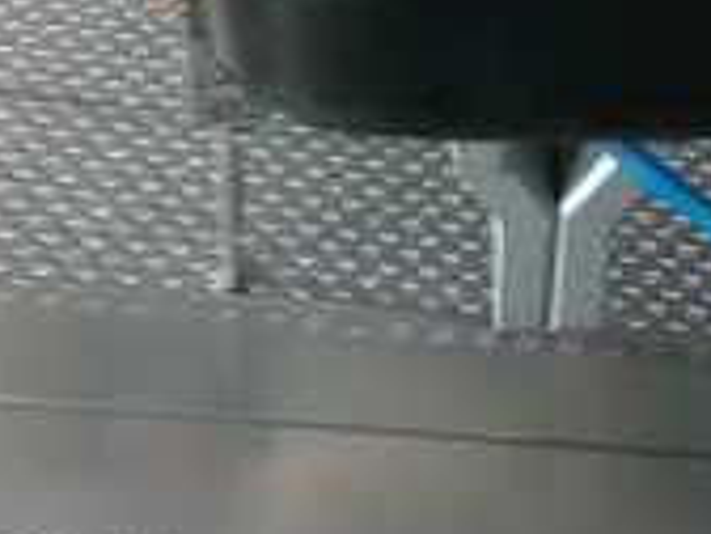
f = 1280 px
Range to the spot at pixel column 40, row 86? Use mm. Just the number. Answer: 689
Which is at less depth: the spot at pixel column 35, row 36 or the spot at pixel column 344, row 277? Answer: spot at pixel column 344, row 277
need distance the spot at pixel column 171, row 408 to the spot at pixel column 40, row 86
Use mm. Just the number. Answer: 219
